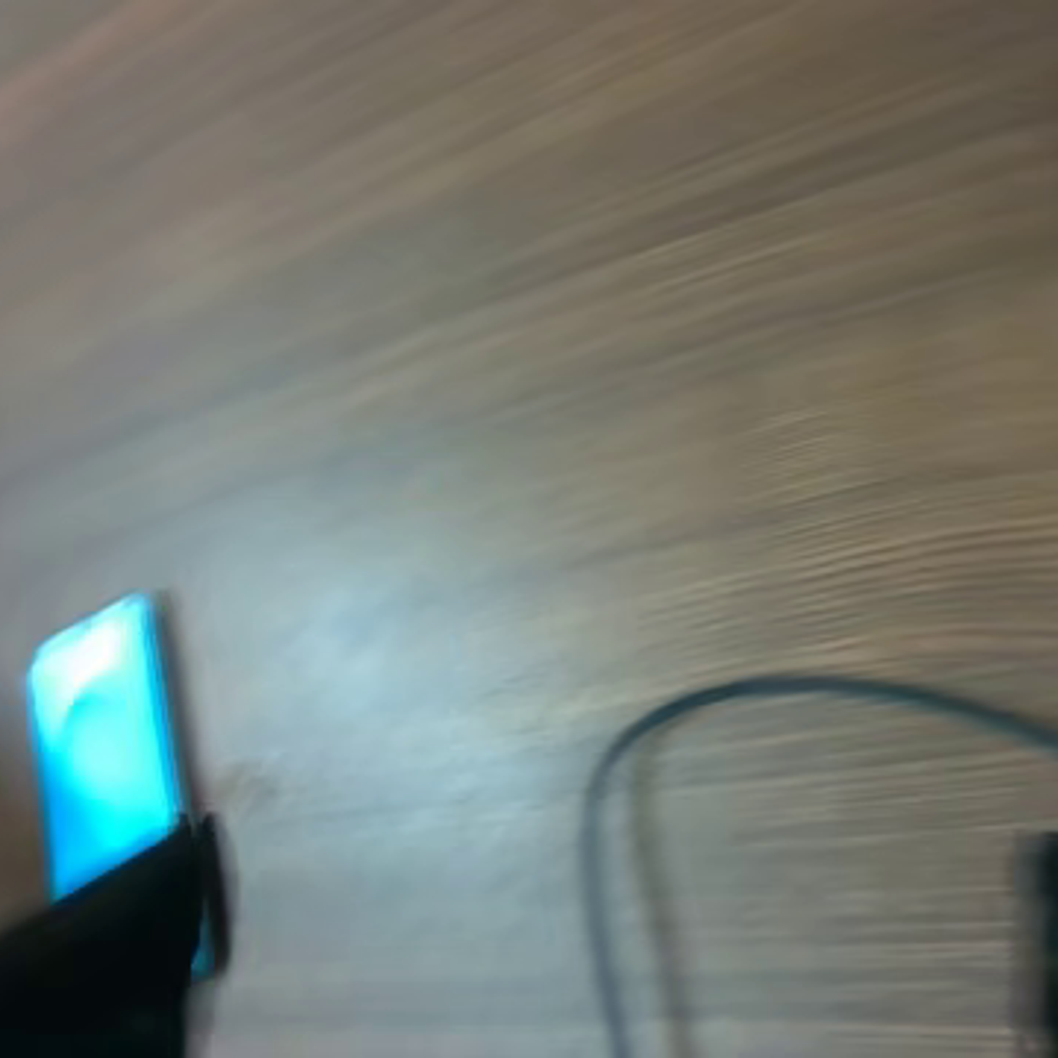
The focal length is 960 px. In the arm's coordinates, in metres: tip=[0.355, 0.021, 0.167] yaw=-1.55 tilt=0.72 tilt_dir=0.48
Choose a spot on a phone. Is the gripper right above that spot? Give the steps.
Phone: at (113, 777)
Going straight down, the gripper lands at: (873, 784)
Gap right in the image ~ -0.280 m
Gap up in the image ~ -0.005 m
Image right, in the arm's axes = (cos(yaw), sin(yaw)) = (cos(-1.55), sin(-1.55)) = (0.021, -1.000)
Image up, in the arm's axes = (-sin(yaw), cos(yaw)) = (1.000, 0.021)
Move = gap right * image right + gap up * image up = -0.280 * (0.021, -1.000) + (-0.005) * (1.000, 0.021) = (-0.011, 0.280) m
Goal = tip + move = (0.355, 0.021) + (-0.011, 0.280) = (0.344, 0.301) m
Length of the move = sqrt((-0.011)**2 + 0.280**2) = 0.280 m
Lined up (within 0.02 m)? 0.280 >= 0.02, so no
